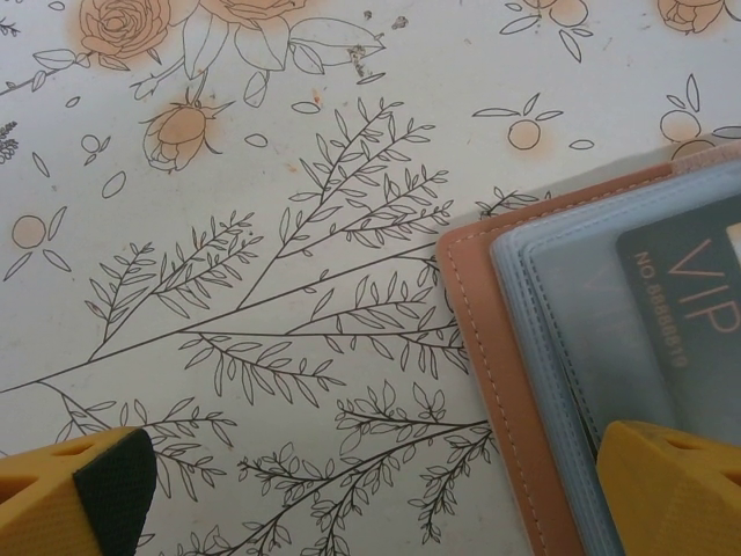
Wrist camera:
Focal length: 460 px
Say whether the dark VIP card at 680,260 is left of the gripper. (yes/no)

no

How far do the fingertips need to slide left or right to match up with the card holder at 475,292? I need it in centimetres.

Best guess: 2.5 centimetres to the right.

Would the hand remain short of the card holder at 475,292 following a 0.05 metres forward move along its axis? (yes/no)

no

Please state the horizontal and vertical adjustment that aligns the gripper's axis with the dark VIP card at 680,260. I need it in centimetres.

Move 6.5 centimetres to the right and 3.4 centimetres up.

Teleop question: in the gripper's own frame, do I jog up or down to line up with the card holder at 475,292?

To aim directly at the card holder at 475,292, the end effector must shift, in its own frame, up.

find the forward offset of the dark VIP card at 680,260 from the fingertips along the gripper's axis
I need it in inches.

Approx. 0.8 inches.

